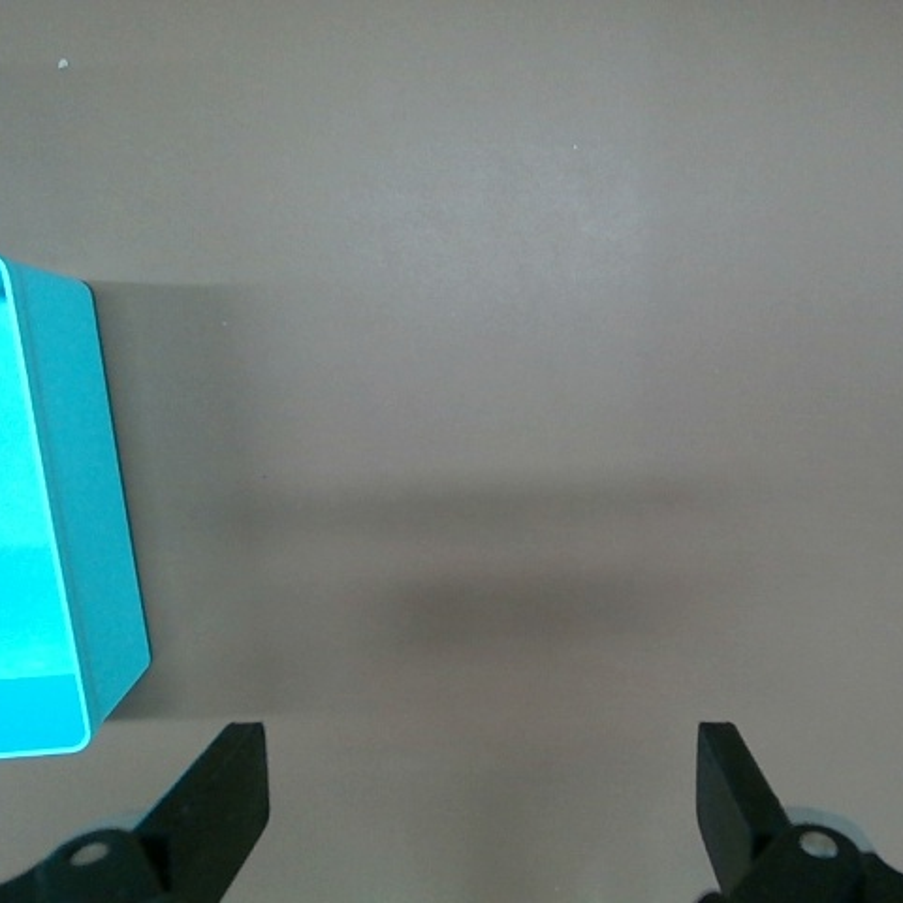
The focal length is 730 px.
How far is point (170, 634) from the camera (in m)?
0.576
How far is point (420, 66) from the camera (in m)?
0.506
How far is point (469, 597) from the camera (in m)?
0.575
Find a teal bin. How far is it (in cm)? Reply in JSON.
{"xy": [32, 616], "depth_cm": 57.2}
